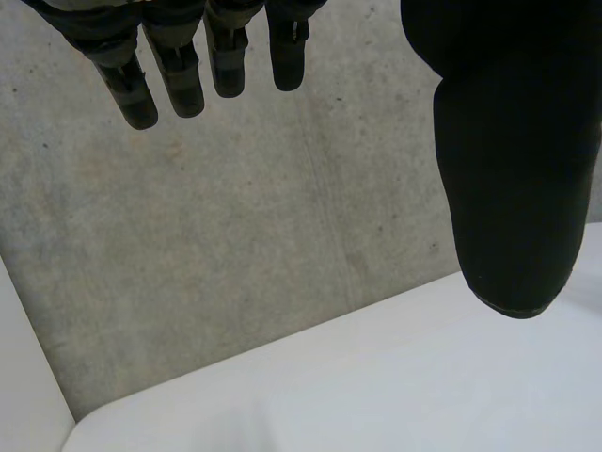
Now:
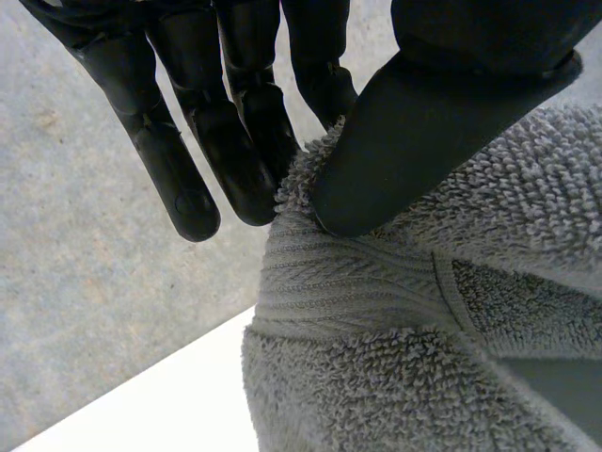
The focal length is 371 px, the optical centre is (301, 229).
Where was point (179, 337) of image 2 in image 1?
[243, 343]
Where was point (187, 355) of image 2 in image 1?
[249, 361]
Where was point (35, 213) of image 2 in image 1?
[152, 224]
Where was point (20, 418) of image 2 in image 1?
[115, 381]
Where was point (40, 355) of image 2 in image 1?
[137, 337]
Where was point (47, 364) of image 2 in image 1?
[140, 345]
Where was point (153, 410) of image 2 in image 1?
[224, 407]
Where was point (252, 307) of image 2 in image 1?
[307, 330]
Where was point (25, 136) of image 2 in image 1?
[156, 162]
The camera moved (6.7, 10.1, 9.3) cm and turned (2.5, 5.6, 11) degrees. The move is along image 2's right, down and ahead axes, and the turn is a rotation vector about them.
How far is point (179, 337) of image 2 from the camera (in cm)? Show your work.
In image 1: (243, 343)
Lens distortion: small
Without the rotation = (243, 343) rotated by (-2.5, -5.6, -11) degrees = (230, 376)
Disparity in x = 230 - 179 = 51 px
Pixels from centre = 230 - 301 = -71 px
Depth = (focal length × move right - pixels from centre × move ahead) / disparity = (371 × 6.7 - (-71) × 9.3) / 51 = (2485.7 - (-660.3)) / 51 = 3146 / 51 = 61.7 cm
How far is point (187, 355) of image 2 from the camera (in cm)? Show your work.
In image 1: (249, 361)
Lens distortion: small
Without the rotation = (249, 361) rotated by (-2.5, -5.6, -11) degrees = (239, 393)
Disparity in x = 239 - 187 = 52 px
Pixels from centre = 239 - 301 = -62 px
Depth = (focal length × move right - pixels from centre × move ahead) / disparity = (371 × 6.7 - (-62) × 9.3) / 52 = (2485.7 - (-576.6)) / 52 = 3062.3 / 52 = 58.9 cm
